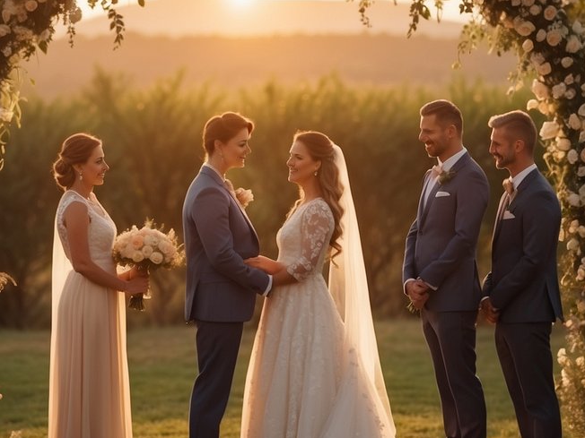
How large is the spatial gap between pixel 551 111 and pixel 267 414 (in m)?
2.73

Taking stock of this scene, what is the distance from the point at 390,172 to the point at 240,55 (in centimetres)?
5777

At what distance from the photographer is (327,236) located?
8464 mm

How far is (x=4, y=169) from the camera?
20188mm

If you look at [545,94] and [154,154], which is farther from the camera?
[154,154]

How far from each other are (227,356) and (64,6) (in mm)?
2525

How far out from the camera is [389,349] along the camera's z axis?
57.3ft

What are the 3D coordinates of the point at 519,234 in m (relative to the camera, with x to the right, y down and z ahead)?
(1.45, 0.10, 8.22)

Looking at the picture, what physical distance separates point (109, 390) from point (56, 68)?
6884 cm

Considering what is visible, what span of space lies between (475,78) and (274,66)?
53435mm

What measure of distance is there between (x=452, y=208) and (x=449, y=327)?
2.60 feet

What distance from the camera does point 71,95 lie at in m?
21.6

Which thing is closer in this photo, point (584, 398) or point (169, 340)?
point (584, 398)

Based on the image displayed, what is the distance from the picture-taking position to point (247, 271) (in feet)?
26.8

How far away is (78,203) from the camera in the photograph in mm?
8354

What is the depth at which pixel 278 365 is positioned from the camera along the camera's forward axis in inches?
330

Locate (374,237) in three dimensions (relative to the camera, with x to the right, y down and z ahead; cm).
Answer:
(136, 31, 2122)

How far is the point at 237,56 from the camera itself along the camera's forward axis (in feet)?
253

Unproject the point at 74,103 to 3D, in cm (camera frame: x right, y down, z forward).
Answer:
(-358, -190, 2092)

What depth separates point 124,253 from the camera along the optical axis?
326 inches
